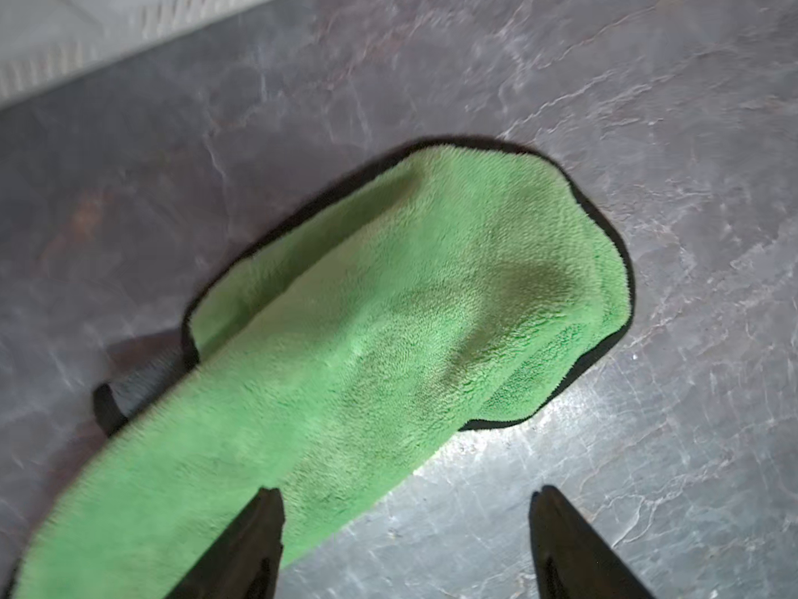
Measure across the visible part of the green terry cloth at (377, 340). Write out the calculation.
True span ≈ 27.1 cm
Edge pixels: (23, 562), (585, 212)
Span in pixels = √((585 − 23)² + (562 − 212)²) = 662 px
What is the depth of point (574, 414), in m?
0.204
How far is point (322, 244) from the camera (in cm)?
17.3
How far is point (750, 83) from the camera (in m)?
0.197
